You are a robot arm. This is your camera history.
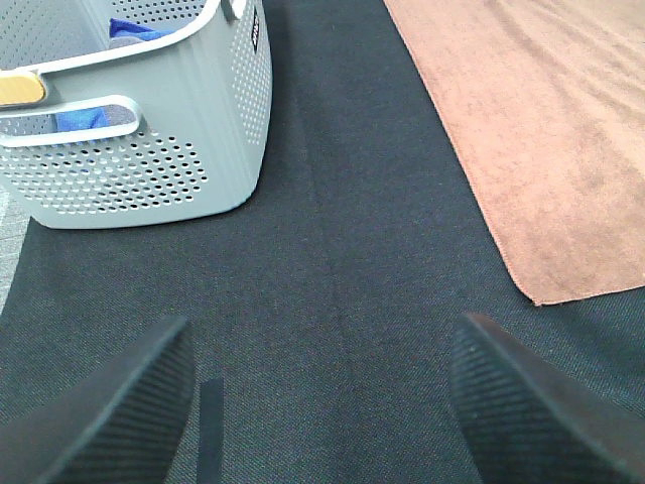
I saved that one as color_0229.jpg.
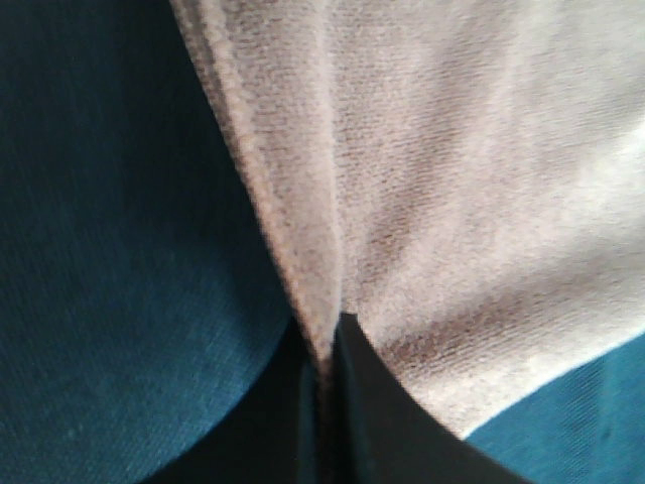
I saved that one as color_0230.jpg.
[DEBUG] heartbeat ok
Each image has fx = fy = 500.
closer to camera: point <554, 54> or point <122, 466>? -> point <122, 466>
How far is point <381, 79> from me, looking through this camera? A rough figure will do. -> 135 mm
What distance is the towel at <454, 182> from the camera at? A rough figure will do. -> 150 mm
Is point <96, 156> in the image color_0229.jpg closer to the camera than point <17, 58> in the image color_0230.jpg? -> no
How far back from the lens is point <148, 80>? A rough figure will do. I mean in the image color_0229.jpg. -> 348 mm
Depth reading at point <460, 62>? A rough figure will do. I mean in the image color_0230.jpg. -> 142 mm
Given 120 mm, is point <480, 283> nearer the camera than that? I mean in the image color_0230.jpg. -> no
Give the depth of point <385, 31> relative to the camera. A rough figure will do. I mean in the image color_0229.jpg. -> 634 mm
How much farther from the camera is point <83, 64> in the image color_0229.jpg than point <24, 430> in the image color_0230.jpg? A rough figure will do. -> 219 mm
